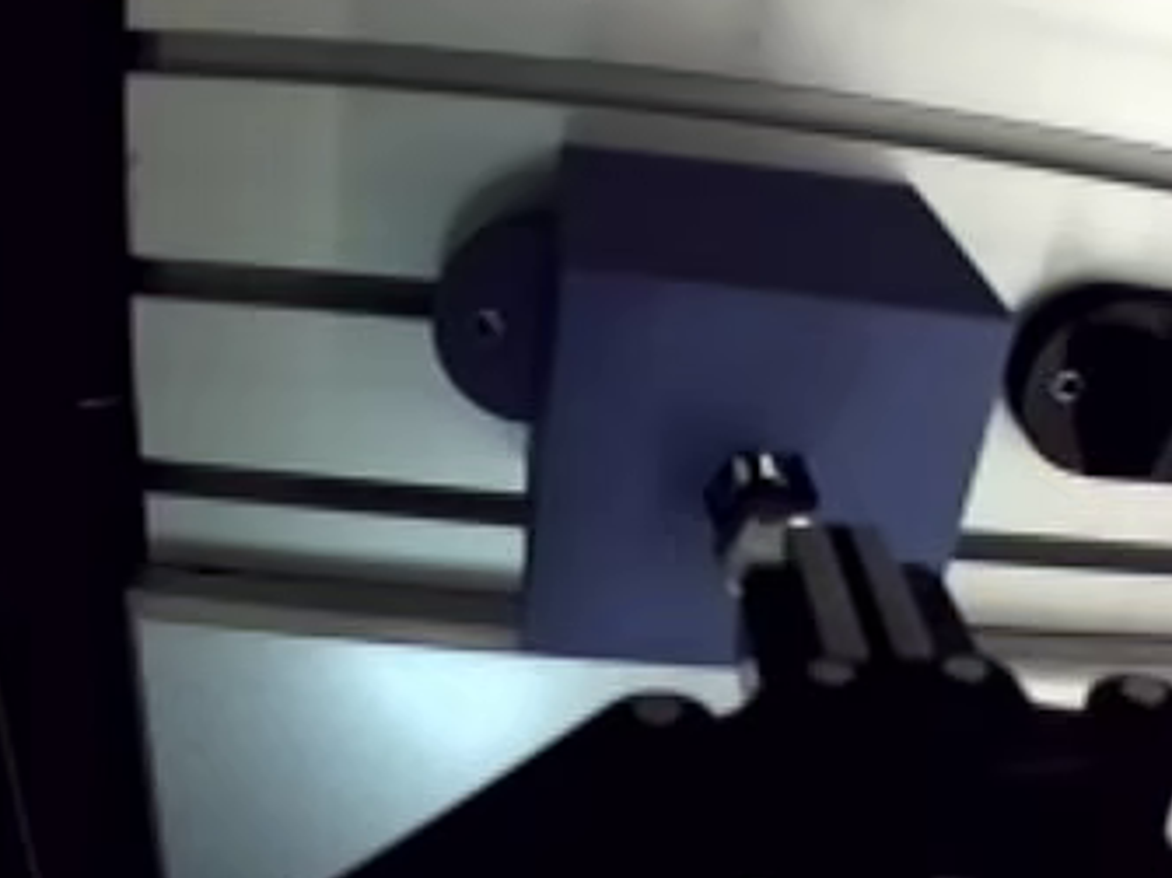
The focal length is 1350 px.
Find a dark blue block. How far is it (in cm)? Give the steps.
Position in the image: (781, 316)
Edge pixels: (543, 397), (978, 442)
Size in pixels = √((978 − 543)² + (442 − 397)²) = 437 px
Physical size ≈ 7.4 cm
Distance from the camera = focal length × physical size ÷ size in pixels = 1350 × 7.4 ÷ 437 = 22.9 cm
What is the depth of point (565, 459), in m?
0.221
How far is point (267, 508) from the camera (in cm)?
30.7
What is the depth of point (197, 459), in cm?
29.9
